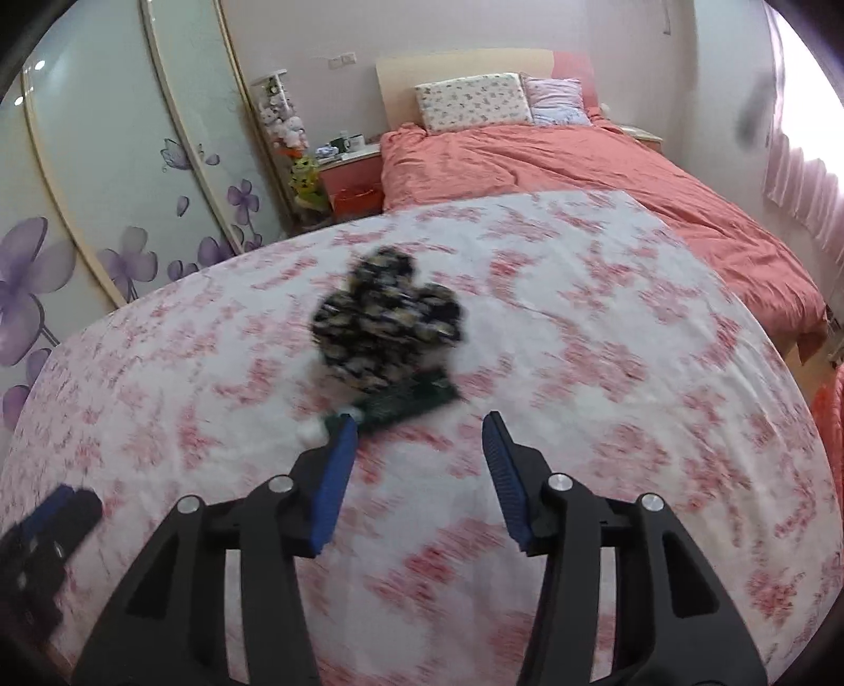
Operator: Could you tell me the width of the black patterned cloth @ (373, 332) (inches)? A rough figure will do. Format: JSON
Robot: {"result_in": 3}
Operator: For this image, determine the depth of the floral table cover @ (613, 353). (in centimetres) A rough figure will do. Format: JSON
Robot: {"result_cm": 16}
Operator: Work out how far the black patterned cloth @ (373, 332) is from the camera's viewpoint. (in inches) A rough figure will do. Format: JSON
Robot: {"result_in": 6}
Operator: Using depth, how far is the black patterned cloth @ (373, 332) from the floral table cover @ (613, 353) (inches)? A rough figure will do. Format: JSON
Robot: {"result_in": 5}
